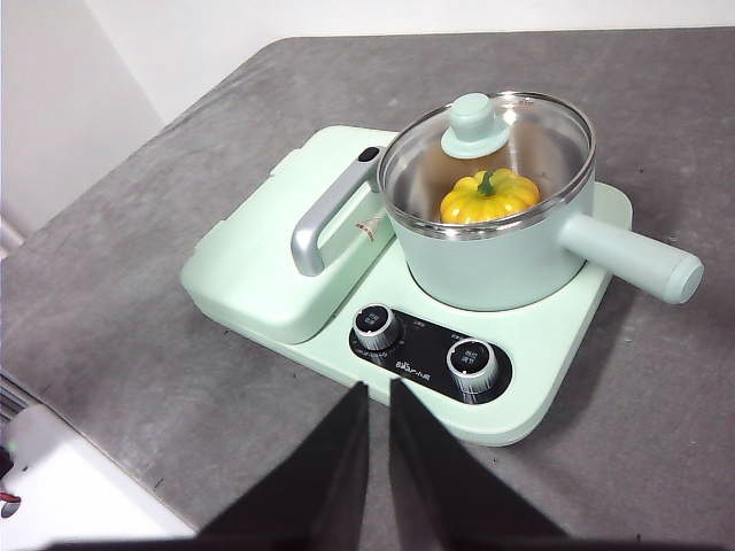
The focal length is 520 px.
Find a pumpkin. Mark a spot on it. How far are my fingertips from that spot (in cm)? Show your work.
Where the fingertips would meet: at (380, 398), depth ≈ 12.3 cm
Pumpkin: at (489, 198), depth ≈ 40.4 cm
Forward = object depth − fingertip depth = 40.4 − 12.3 = 28.1 cm
Right of the fingertips ≈ 8.7 cm
Down from the fingertips ≈ -8.9 cm
Total distance = √(forward² + right² + down²) = √(28.1² + 8.7² + (-8.9)²) = 30.7 cm
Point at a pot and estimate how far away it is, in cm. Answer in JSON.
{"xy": [494, 258], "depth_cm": 35.0}
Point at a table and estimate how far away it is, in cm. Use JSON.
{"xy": [138, 310], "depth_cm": 61.3}
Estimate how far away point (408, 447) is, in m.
0.090
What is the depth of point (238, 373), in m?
0.503
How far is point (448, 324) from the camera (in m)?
0.401
